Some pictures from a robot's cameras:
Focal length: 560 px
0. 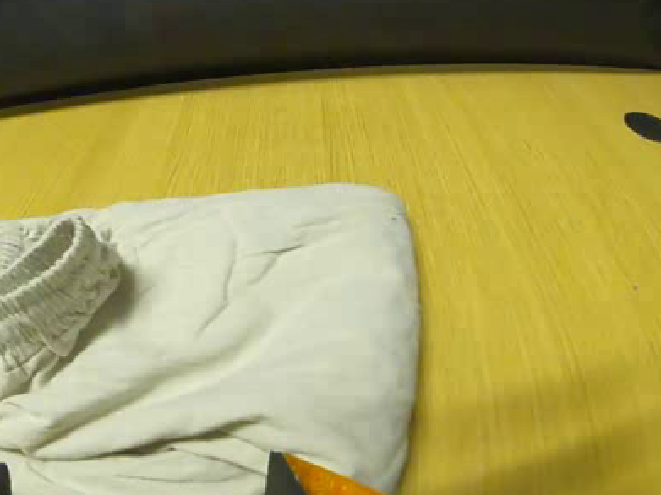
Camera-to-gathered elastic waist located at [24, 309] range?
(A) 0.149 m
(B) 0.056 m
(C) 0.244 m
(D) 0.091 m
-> (C)
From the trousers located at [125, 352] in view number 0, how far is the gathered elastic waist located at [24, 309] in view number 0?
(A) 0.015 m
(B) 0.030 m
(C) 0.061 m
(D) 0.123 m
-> (C)
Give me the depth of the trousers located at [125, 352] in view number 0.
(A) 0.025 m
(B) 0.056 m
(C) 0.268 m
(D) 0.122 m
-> (C)
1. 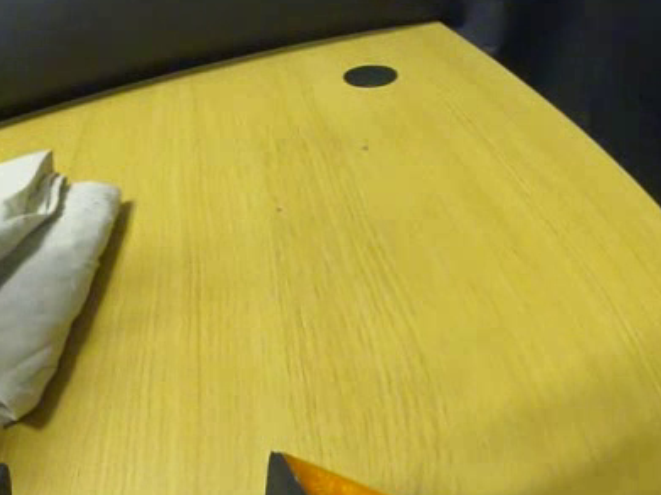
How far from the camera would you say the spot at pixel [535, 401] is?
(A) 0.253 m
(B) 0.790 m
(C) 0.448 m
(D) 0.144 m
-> (A)
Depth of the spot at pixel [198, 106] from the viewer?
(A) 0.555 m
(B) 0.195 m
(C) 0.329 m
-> (A)
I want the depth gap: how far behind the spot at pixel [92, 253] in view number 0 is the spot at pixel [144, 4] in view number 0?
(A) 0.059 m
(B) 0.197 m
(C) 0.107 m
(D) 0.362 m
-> (B)
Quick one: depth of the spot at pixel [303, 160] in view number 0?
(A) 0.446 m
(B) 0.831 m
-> (A)
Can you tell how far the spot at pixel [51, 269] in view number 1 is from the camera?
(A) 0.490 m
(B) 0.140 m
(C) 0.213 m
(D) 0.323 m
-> (D)
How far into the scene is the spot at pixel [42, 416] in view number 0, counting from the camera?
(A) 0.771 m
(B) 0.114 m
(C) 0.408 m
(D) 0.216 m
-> (D)
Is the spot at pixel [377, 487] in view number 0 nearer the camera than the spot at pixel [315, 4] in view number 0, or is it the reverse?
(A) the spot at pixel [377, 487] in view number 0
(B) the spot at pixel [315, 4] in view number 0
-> (A)
